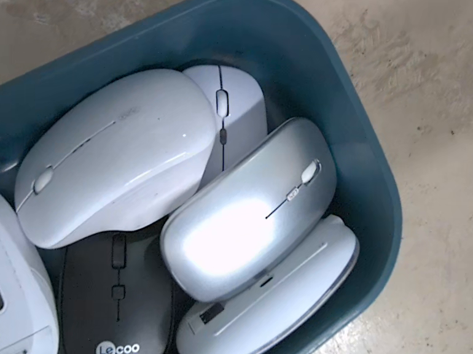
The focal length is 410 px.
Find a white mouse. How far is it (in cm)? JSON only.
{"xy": [113, 167], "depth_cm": 19.1}
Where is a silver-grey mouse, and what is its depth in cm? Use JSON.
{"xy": [248, 218], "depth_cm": 21.8}
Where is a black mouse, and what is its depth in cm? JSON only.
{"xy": [121, 300], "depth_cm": 20.8}
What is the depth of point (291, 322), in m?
0.210
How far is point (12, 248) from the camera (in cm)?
19.2
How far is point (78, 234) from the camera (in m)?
0.197
